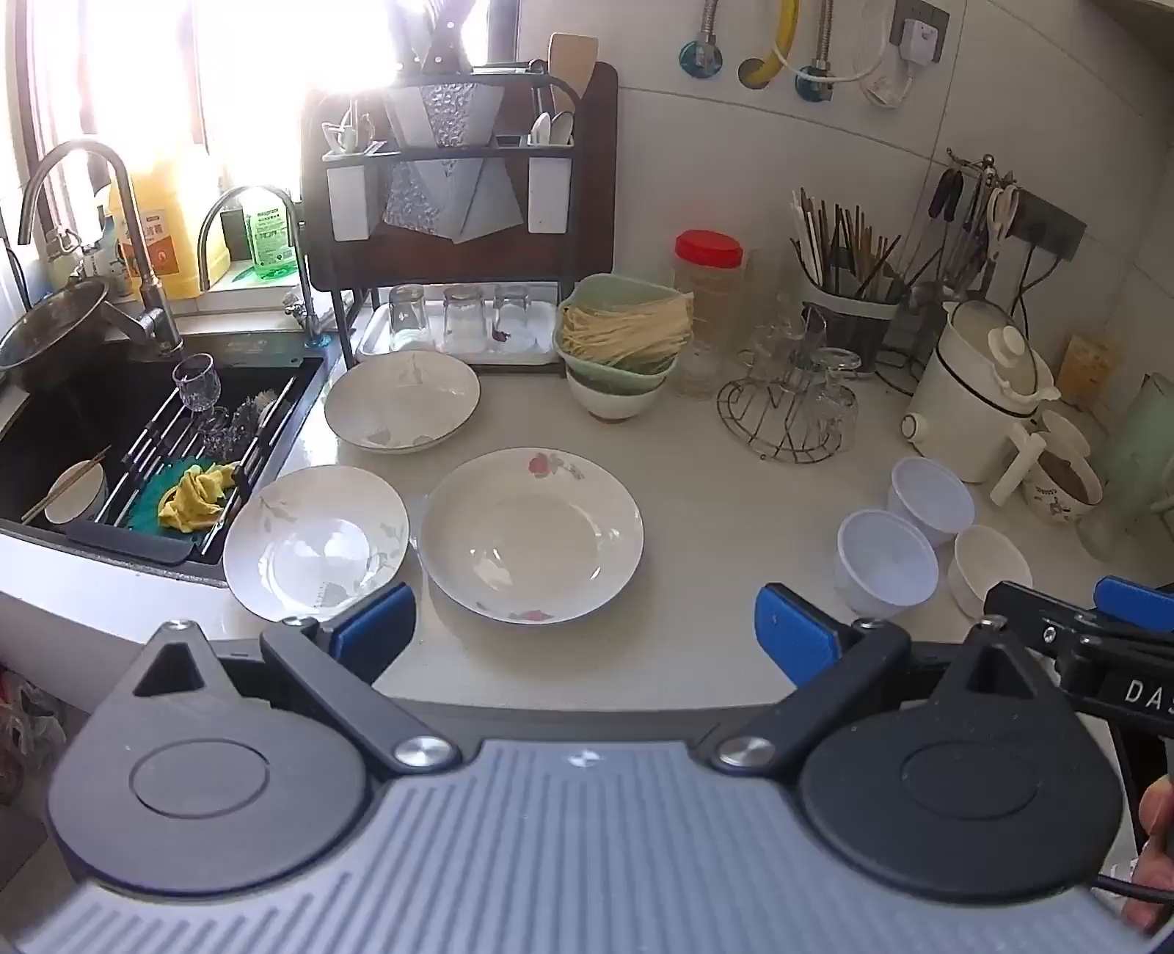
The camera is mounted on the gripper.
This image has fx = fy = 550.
Q1. I'm about to grab the rose-patterned plate at [527, 534]. How wide is it? Measure in inches.
A1. 7.9

Q2. Estimate, in the real 3D scene, the distance from the leaf-patterned plate at [320, 538] to the rose-patterned plate at [527, 534]. Measure in inches.
A2. 8.2

